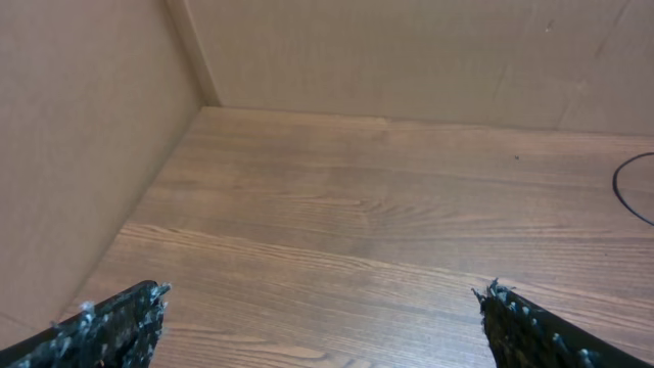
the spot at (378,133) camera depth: 30.6 inches
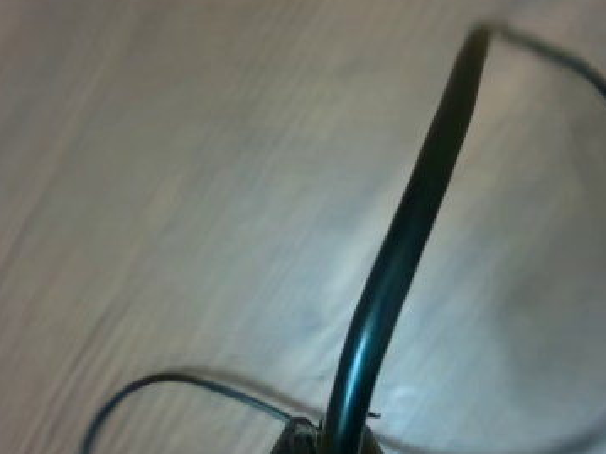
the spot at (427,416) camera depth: 11.8 inches
